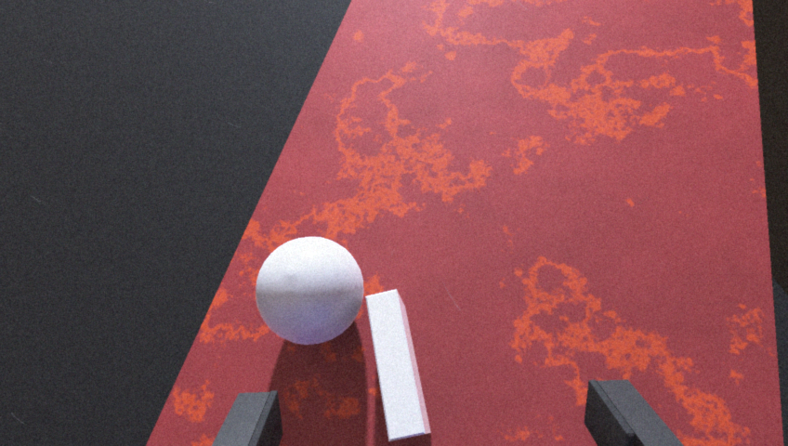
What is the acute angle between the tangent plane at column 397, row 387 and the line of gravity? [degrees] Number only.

90

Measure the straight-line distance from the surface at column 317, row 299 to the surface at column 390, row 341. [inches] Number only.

1.6

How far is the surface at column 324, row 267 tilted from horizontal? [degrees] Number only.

34

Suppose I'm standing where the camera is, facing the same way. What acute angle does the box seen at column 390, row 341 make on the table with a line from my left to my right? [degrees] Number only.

79

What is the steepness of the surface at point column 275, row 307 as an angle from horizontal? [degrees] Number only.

38

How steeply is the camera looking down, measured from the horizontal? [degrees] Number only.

63

